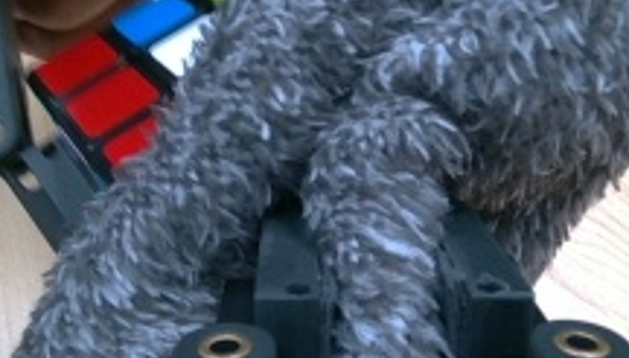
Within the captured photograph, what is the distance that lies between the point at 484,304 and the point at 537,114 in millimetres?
28

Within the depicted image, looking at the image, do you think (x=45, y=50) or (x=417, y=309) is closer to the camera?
(x=417, y=309)

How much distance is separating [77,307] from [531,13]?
7.4 cm

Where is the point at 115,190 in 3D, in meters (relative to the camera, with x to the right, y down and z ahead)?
(-0.029, 0.002, 0.093)

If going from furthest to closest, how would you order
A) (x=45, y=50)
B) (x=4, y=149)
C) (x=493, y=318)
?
(x=45, y=50) → (x=4, y=149) → (x=493, y=318)

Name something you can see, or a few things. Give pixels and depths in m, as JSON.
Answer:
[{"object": "cloth", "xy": [423, 112], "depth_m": 0.086}]

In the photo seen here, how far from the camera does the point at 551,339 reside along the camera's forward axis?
0.227 feet

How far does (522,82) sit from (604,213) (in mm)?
207

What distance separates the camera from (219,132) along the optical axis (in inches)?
3.46

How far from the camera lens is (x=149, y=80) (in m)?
0.13

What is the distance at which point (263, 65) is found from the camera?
0.09m

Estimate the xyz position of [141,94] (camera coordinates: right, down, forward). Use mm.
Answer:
(-35, -17, 127)

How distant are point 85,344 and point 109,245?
1.4 cm

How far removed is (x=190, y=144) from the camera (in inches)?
3.49

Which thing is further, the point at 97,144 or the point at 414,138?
the point at 97,144

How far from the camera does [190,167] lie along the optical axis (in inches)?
3.46

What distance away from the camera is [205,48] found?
93mm

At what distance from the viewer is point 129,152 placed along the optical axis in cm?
12.0
